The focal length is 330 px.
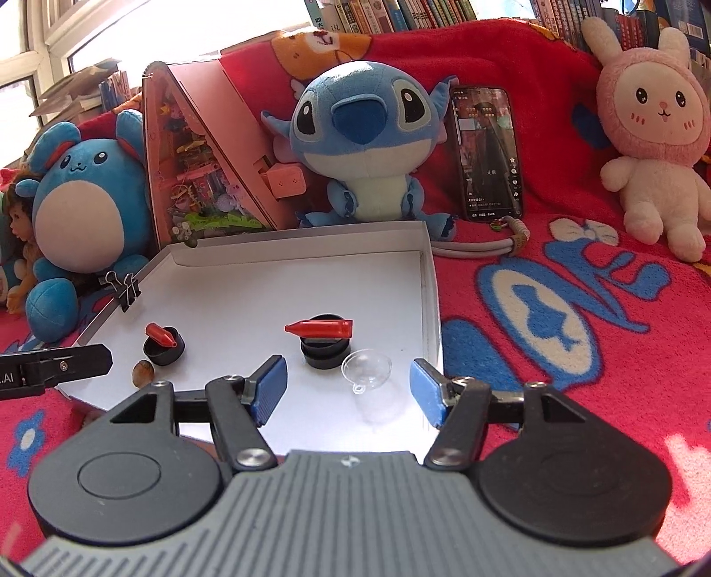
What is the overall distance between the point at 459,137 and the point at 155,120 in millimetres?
335

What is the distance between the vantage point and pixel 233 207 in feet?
1.09

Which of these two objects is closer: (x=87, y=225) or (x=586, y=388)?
(x=586, y=388)

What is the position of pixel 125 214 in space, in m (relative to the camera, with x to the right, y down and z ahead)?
(-0.272, -0.082, 0.325)

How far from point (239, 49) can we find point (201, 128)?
0.563ft

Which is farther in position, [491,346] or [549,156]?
[549,156]

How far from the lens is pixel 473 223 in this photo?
1.141ft

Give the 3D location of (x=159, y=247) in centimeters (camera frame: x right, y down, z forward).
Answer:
(-24.1, -4.5, 36.5)

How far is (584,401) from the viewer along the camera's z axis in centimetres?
15.7

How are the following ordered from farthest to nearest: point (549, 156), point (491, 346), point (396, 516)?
point (549, 156)
point (491, 346)
point (396, 516)

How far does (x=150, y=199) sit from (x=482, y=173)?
386 mm

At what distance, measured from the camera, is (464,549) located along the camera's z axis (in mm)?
33

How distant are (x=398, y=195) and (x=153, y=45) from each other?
0.67 meters

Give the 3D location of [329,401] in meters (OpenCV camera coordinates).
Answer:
(-0.014, 0.074, 0.196)

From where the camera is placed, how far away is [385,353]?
8.73 inches

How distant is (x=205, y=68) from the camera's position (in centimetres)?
28.6

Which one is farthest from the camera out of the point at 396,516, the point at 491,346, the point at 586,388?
the point at 491,346

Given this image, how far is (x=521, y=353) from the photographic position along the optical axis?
0.20 metres

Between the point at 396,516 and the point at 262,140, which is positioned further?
the point at 262,140

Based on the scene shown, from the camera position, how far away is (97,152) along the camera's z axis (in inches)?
11.74

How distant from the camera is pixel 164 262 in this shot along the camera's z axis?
13.70 inches

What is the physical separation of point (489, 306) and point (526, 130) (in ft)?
0.80

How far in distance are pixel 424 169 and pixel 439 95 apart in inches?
3.57
